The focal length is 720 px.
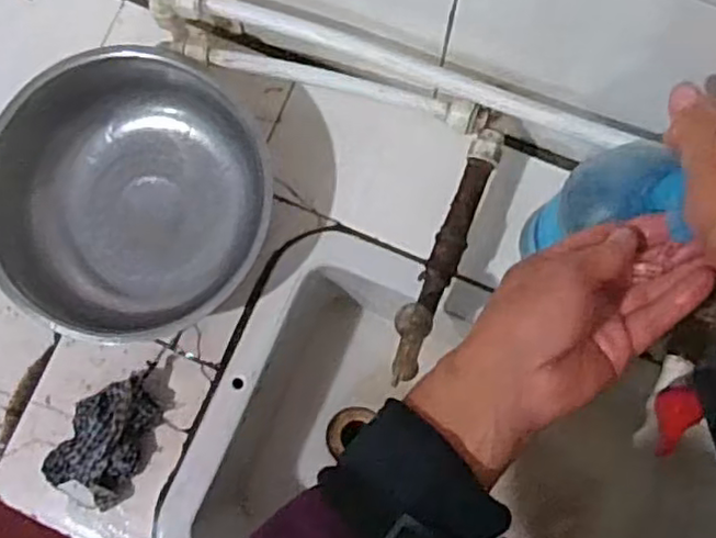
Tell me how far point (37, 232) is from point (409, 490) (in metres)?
0.498

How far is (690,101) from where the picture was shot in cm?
43.9

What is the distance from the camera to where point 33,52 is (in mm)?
772

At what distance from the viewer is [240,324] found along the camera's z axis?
70.3 centimetres

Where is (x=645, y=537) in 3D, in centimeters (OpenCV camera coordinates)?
(32.1, 30.2, 81.3)

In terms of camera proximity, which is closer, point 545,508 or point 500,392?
point 500,392

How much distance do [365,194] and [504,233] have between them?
0.140 m

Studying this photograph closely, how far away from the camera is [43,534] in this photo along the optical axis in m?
0.686

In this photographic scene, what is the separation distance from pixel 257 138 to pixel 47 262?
0.819 feet

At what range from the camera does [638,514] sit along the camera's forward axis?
0.819m

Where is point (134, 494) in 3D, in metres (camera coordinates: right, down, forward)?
(-0.219, 0.221, 0.675)

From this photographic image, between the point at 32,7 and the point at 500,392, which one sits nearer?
the point at 500,392

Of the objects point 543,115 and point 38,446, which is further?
point 38,446

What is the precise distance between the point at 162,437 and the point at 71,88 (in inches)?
13.93

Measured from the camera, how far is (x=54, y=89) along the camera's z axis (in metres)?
0.681

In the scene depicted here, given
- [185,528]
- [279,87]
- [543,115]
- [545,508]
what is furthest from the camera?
[545,508]

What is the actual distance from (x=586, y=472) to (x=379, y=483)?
0.564 m

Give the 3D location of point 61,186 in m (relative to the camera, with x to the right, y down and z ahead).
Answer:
(-0.298, -0.083, 0.703)

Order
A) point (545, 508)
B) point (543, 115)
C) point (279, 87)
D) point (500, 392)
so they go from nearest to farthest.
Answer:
point (500, 392)
point (543, 115)
point (279, 87)
point (545, 508)

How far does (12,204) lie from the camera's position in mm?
679

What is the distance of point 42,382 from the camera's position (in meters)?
0.707

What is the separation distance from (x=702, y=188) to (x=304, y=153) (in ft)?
1.340

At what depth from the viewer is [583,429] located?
86.3 cm
